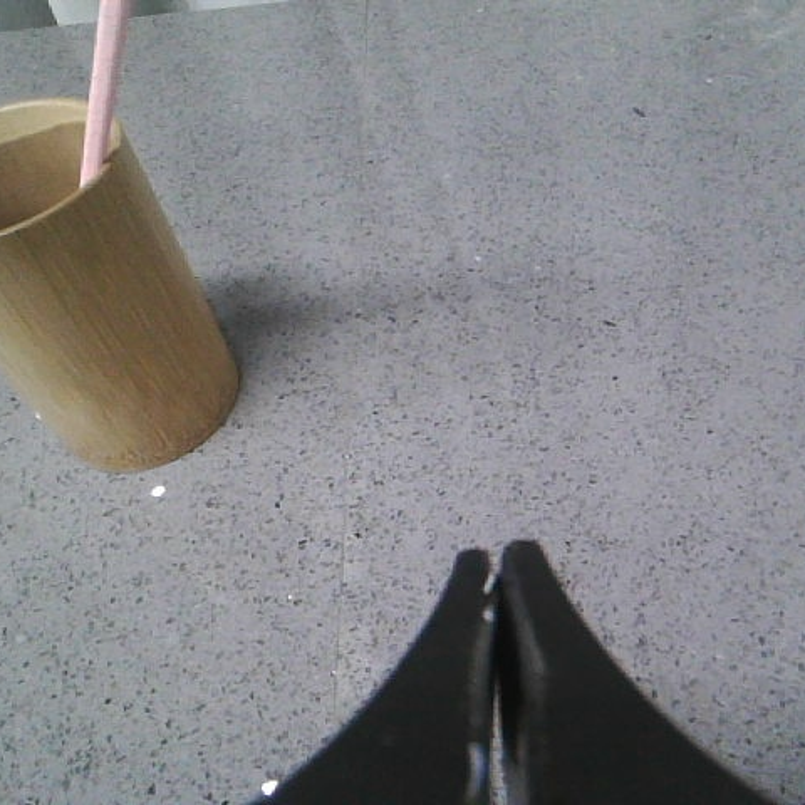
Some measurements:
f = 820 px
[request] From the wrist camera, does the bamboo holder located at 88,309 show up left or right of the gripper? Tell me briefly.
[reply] Left, I think.
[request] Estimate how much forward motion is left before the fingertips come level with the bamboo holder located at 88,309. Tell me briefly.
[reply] The bamboo holder located at 88,309 is 17.6 cm ahead.
